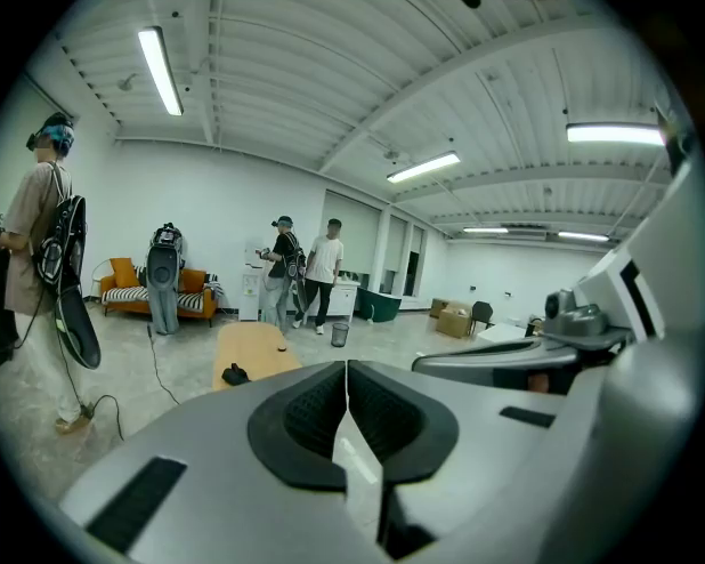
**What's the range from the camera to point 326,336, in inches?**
96.1 in.

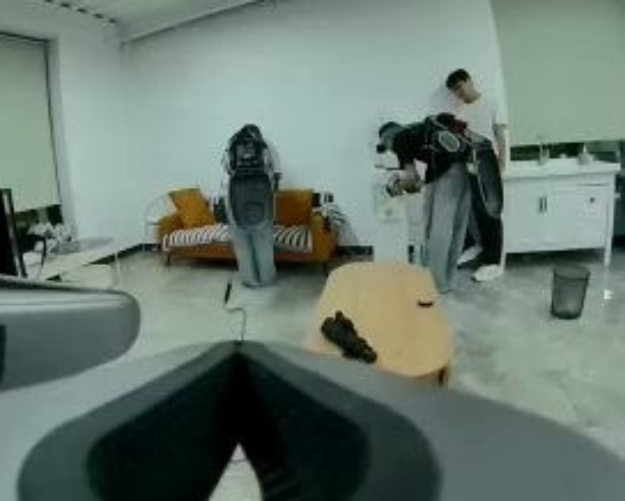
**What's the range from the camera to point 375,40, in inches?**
111.1 in.

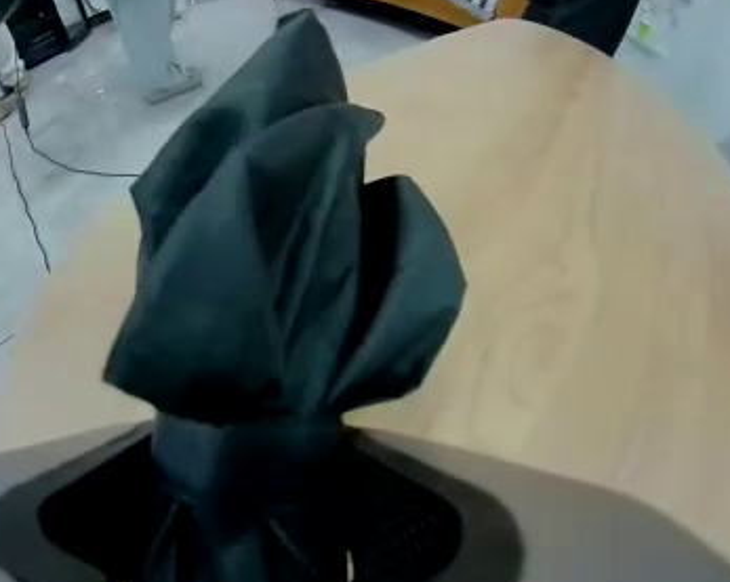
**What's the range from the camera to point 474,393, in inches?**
5.2 in.

